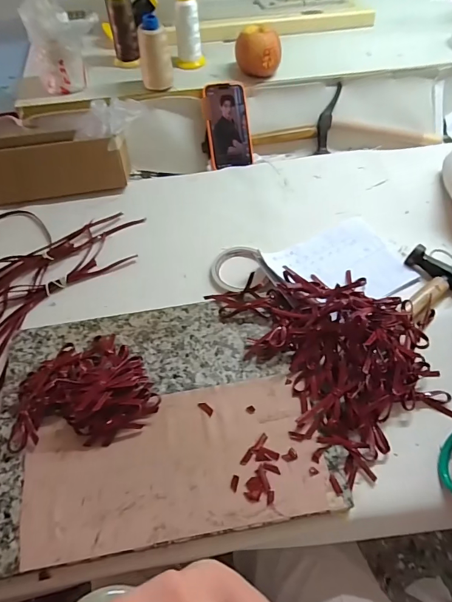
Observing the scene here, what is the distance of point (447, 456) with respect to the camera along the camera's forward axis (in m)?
0.435

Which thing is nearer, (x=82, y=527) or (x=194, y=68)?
(x=82, y=527)

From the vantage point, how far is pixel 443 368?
504 millimetres

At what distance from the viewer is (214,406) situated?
0.451m

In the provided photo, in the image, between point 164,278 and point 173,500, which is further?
point 164,278

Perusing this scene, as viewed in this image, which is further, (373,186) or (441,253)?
(373,186)

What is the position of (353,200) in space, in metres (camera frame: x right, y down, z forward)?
(0.223, -0.175, 0.667)

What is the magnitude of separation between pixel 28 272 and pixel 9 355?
153 millimetres

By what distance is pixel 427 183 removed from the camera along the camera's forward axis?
690mm

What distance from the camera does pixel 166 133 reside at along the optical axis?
0.770 metres

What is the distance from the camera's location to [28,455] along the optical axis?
0.429 metres

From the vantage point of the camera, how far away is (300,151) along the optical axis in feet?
2.624

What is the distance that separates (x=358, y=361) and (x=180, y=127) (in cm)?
57.6

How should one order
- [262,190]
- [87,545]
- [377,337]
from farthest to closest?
[262,190]
[377,337]
[87,545]

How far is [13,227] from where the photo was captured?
650 millimetres

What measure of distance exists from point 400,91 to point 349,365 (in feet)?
2.084

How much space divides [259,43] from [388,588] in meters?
1.262

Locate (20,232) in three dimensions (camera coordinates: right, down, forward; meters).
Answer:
(-0.346, -0.116, 0.643)

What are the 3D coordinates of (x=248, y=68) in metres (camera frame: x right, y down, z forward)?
(0.043, -0.443, 0.726)

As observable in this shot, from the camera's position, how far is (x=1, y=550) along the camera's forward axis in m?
0.378

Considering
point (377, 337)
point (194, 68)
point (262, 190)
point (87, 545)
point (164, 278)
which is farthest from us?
point (194, 68)

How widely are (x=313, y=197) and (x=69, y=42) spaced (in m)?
0.522

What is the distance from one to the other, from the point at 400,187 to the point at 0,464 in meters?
0.732
